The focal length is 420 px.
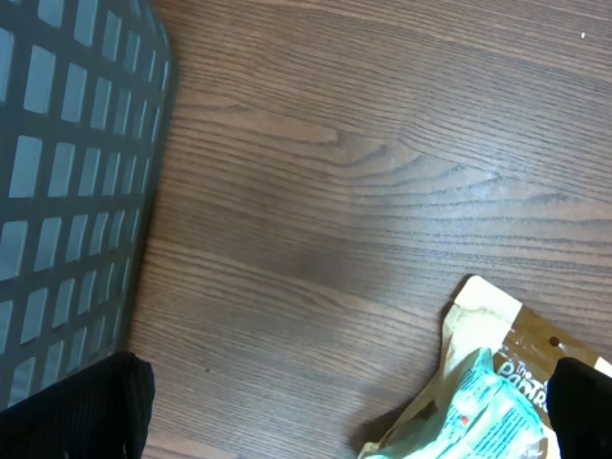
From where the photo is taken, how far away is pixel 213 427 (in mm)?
362

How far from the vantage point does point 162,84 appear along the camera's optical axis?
1.024 ft

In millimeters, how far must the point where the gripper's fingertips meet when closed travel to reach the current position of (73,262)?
203

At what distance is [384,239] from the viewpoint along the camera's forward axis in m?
0.326

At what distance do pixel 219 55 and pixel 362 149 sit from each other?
0.443ft

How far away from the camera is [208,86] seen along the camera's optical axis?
1.104 feet

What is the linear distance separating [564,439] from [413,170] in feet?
0.832

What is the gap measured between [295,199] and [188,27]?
6.29 inches

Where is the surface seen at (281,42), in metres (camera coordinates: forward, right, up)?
(0.326, -0.019, 0.146)

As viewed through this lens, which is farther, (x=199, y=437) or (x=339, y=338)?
(x=199, y=437)

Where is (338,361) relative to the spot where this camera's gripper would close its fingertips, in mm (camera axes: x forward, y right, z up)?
(245, 19, -75)

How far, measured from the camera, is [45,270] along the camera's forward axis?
219 millimetres

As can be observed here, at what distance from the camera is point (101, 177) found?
25.5 cm

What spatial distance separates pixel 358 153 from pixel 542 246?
162 mm

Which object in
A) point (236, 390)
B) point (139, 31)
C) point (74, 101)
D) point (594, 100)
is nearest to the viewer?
point (74, 101)

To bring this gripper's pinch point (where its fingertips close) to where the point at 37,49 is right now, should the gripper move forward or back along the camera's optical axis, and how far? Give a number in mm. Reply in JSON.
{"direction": "forward", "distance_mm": 83}

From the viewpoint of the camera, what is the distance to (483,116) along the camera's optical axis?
0.308 meters

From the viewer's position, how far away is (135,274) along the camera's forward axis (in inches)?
13.78

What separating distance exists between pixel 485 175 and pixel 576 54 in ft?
0.375

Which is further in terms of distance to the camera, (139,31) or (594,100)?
(594,100)

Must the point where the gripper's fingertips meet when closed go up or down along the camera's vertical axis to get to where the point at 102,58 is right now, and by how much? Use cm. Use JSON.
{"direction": "up", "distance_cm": 12.4}

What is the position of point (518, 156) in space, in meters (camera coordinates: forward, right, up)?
(0.306, 0.165, 0.057)

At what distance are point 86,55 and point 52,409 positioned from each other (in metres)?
0.192

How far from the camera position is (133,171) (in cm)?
29.7

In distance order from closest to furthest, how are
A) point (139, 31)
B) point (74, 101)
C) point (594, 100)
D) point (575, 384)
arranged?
point (575, 384) < point (74, 101) < point (139, 31) < point (594, 100)

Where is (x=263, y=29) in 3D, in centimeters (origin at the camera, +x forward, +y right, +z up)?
(32.7, -3.3, 15.6)
